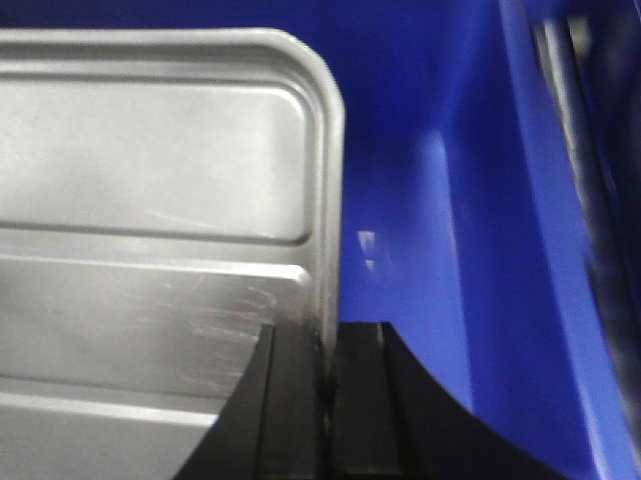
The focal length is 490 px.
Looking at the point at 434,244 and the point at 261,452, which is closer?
the point at 261,452

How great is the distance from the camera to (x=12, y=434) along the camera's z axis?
134 millimetres

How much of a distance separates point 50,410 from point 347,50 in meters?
0.325

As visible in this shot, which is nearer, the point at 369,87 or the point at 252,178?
the point at 252,178

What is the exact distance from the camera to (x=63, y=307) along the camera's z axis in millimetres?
131

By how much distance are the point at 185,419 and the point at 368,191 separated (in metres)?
0.326

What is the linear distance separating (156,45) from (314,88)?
0.131ft

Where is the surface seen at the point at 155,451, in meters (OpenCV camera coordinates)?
(-0.042, 0.059, 0.128)

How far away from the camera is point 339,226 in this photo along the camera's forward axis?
115 mm

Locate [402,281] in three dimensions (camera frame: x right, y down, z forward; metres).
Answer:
(0.066, 0.047, 0.399)

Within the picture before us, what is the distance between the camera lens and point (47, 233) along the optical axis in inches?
5.20

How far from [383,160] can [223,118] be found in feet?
1.104

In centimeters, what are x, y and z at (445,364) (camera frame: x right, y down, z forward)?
(9.2, 10.3, 36.5)

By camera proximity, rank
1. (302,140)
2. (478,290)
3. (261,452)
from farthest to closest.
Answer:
(478,290)
(302,140)
(261,452)

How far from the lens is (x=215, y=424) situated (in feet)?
0.250

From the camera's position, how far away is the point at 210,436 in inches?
2.89

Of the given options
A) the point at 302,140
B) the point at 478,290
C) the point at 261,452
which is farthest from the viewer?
the point at 478,290

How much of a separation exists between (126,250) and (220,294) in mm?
28

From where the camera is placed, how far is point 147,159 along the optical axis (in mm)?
130

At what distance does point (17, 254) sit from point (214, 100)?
66mm

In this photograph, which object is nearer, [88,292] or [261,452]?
[261,452]

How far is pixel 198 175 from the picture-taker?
12.7 centimetres

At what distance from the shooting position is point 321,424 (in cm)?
8.2
